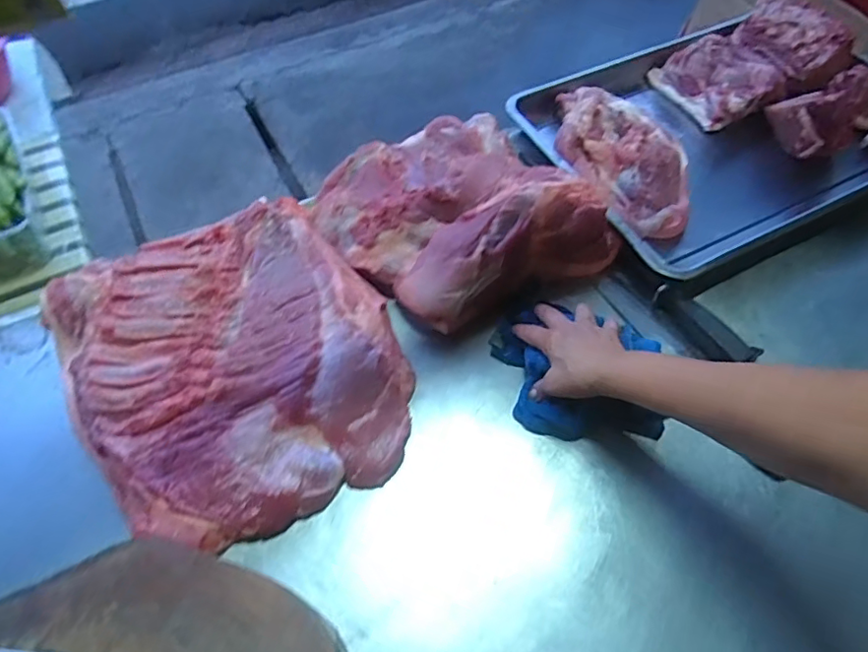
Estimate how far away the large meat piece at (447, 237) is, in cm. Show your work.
Endpoints: (354, 268), (578, 178)
Real size ≈ 30.3 cm
Size in pixels = √((578 - 354)² + (268 - 178)²) = 241 px
Focal length ≈ 550 px
Distance from the camera = focal length × real size / size in pixels = 550 × 30.3 / 241 = 69.1 cm
